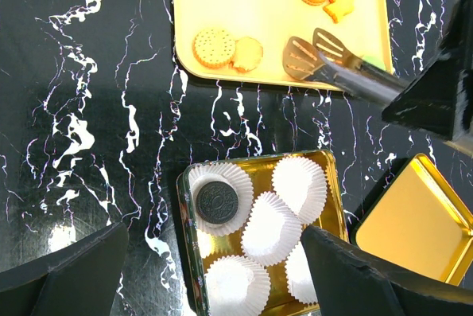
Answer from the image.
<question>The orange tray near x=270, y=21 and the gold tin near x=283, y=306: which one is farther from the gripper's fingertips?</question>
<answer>the orange tray</answer>
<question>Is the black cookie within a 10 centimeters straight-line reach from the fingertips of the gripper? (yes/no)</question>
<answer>no</answer>
